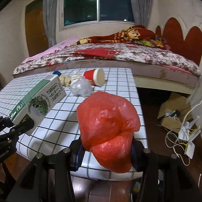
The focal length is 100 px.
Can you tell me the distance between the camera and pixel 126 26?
147.0 cm

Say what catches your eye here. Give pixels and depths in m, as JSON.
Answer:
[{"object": "red bag", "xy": [107, 124], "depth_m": 0.086}]

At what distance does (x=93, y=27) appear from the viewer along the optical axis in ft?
5.150

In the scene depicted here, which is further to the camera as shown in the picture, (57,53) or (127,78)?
(57,53)

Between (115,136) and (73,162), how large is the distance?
0.046 meters

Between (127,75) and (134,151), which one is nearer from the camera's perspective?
(134,151)

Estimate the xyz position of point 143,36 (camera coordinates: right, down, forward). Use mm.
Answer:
(572, -915, 996)

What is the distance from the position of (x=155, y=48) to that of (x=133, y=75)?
746mm

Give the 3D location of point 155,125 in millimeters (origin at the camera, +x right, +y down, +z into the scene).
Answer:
(471, 209, 717)

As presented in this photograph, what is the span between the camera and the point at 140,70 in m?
0.594

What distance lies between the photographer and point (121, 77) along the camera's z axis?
43.8 centimetres

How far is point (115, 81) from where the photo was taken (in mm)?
414

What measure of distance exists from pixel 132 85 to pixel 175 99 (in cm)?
70.1

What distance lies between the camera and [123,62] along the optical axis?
0.578 metres

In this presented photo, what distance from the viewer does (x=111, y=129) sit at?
8.6 cm

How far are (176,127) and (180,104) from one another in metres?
0.275

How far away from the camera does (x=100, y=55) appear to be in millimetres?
584

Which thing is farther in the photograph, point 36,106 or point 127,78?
point 127,78
